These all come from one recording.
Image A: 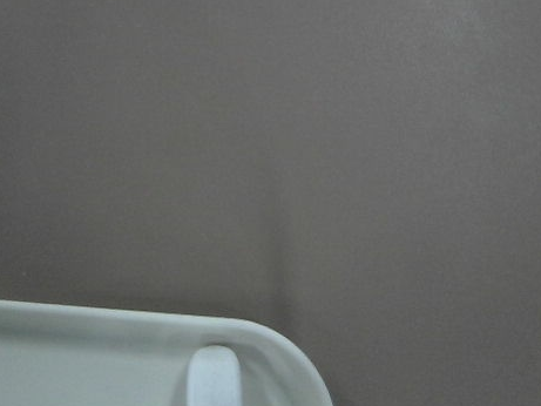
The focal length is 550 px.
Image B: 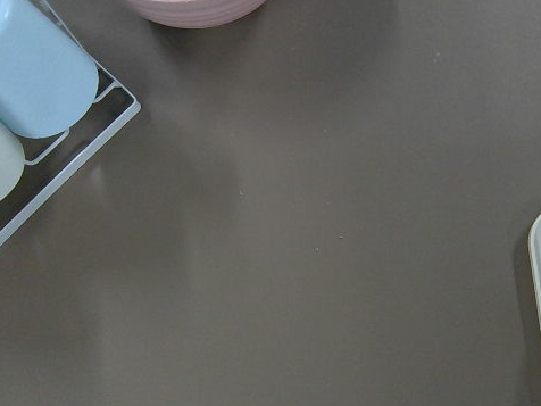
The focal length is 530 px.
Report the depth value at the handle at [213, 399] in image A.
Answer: 17.5 centimetres
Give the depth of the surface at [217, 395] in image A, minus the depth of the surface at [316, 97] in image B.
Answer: -28.1 centimetres
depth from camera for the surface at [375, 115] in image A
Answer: 22.9 centimetres
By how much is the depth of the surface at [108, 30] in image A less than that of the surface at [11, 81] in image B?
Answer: 10.2 centimetres
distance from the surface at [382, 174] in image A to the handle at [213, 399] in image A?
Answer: 10.7 centimetres
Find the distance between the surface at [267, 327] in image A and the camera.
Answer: 19.8 centimetres
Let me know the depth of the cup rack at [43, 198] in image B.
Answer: 44.5 centimetres
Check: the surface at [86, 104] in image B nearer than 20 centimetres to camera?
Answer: nope
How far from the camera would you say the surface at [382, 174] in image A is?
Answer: 22.1 centimetres
